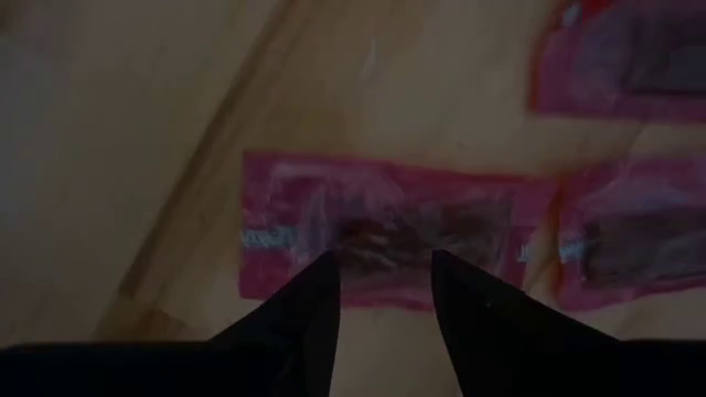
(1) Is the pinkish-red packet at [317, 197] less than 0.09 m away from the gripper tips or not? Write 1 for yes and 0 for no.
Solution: 1
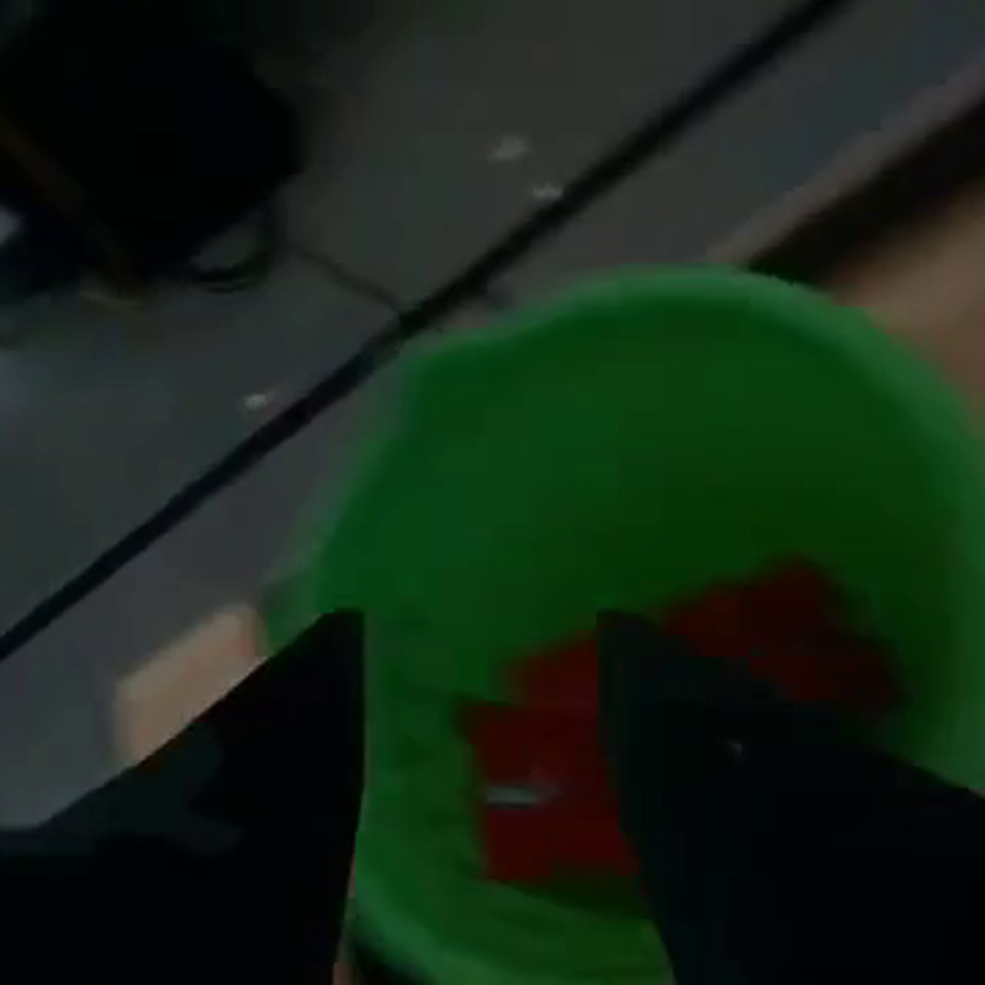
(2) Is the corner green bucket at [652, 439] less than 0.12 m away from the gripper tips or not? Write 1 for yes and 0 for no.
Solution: 0
